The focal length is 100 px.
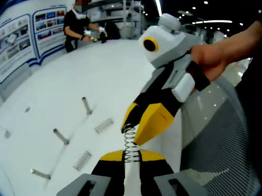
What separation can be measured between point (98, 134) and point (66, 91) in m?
0.272

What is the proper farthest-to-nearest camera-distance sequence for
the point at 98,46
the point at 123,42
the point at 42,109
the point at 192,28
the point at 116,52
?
the point at 192,28
the point at 123,42
the point at 98,46
the point at 116,52
the point at 42,109

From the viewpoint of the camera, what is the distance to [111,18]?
1659mm

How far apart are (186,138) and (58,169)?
1.100ft

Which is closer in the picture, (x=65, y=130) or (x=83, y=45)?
(x=65, y=130)

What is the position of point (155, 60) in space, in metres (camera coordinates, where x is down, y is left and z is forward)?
(-0.064, -0.041, 0.161)

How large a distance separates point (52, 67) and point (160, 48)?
925mm

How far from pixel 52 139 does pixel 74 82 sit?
29.6 cm

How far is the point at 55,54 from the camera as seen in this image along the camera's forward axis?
170.7cm

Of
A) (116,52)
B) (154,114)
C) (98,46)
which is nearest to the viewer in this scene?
(154,114)

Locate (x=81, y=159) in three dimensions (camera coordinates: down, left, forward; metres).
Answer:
(0.131, 0.106, 0.170)

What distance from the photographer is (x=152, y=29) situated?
122 millimetres

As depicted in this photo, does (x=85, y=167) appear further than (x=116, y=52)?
No

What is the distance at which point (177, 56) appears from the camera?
12.6 centimetres

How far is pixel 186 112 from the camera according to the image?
29.2 cm

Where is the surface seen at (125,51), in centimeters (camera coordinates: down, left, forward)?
(-42.0, 4.9, 83.6)

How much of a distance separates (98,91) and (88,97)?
0.047m

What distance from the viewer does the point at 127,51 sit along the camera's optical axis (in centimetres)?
83.6

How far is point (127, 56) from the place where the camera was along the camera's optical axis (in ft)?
2.306

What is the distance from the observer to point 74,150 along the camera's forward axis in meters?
0.190

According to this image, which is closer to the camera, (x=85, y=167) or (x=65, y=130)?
(x=85, y=167)

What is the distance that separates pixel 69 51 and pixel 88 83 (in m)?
1.276

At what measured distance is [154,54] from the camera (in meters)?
0.150
